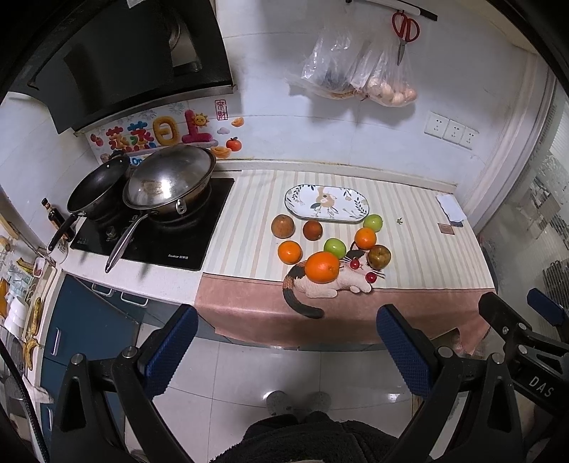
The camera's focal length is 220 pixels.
Claim one says the patterned oval plate at [307, 201] is the smaller object; claim two says the small orange at [289, 251] is the smaller object. Which is right, claim one or claim two? Claim two.
If told to leave out the wider object, which of the small orange at [289, 251] or the patterned oval plate at [307, 201] would you keep? The small orange.
